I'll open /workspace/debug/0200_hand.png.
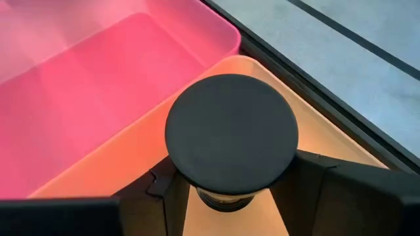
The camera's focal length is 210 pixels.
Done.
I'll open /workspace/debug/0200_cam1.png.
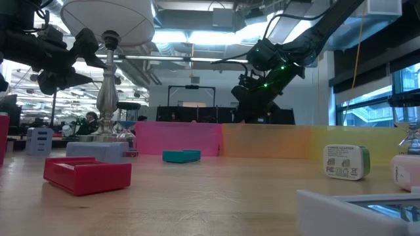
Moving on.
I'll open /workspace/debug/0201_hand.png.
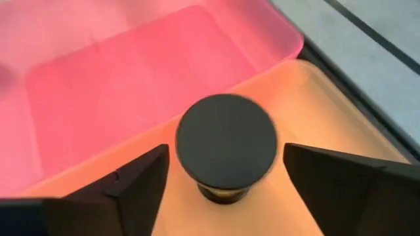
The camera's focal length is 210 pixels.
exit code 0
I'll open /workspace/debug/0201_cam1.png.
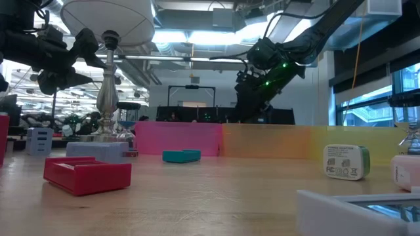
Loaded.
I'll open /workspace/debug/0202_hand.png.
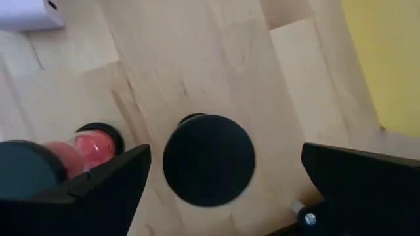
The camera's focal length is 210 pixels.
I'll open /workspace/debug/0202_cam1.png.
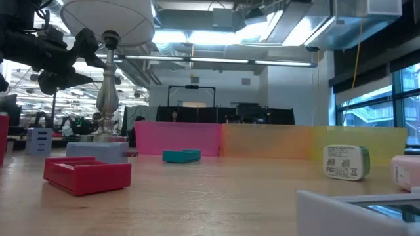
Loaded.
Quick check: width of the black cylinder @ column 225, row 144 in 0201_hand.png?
roughly 45mm
